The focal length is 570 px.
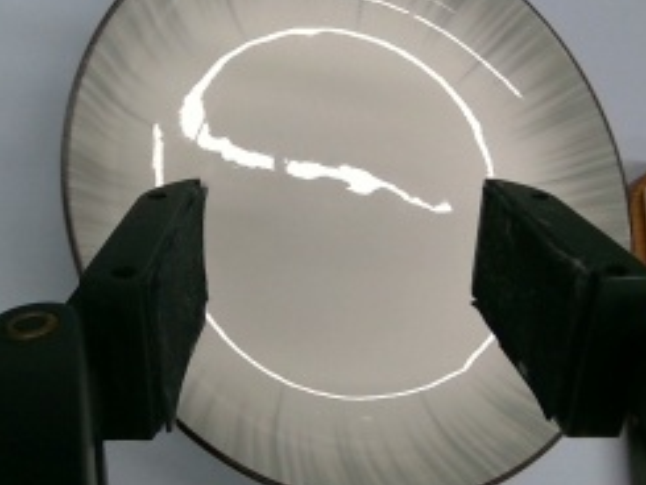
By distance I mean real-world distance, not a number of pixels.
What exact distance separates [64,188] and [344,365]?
90 millimetres

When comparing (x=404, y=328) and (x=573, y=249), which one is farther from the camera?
(x=404, y=328)

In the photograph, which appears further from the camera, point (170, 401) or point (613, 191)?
point (613, 191)

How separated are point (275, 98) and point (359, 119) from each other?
2.8 cm

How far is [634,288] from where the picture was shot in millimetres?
74

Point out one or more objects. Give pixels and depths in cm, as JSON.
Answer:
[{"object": "plate", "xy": [344, 212], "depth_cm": 17.2}]

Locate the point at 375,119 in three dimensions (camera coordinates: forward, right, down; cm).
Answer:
(18.3, 1.7, -3.9)

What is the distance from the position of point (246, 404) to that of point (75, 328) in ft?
0.30

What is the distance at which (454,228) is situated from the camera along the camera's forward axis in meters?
0.19

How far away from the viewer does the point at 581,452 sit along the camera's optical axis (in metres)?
0.19

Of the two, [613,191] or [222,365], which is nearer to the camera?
[222,365]

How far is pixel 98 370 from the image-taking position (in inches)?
2.90

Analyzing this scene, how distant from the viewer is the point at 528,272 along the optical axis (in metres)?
0.09

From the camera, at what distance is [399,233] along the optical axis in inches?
7.01

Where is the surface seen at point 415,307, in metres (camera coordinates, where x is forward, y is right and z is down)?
(0.175, 0.028, 0.019)

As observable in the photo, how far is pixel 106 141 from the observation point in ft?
0.51

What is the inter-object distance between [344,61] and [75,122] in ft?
0.28

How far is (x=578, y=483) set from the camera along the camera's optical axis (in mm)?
186
